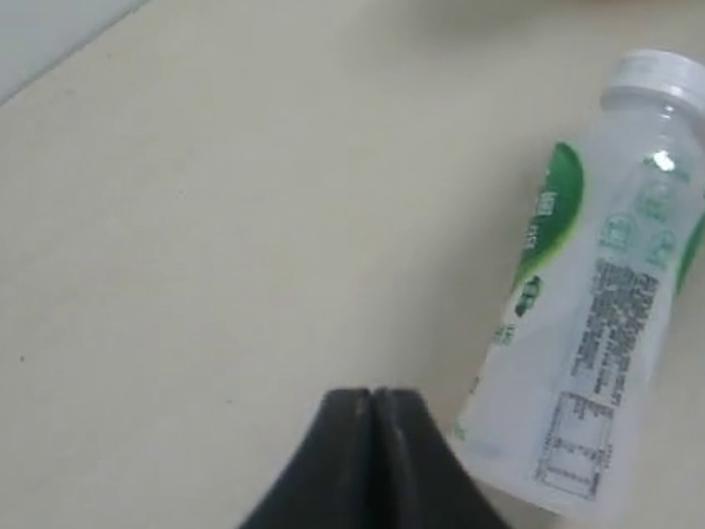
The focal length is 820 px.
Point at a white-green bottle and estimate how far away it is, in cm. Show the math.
Position in the image: (601, 309)
Endpoints: (523, 500), (682, 55)
Size in the image = √((682 − 523)² + (500 − 55)²) = 473 px
Real size ≈ 17.4 cm
Distance from the camera = focal length × real size ÷ size in the image = 820 × 17.4 ÷ 473 = 30.2 cm
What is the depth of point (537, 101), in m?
0.38
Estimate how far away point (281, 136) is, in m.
0.42
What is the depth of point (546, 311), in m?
0.29
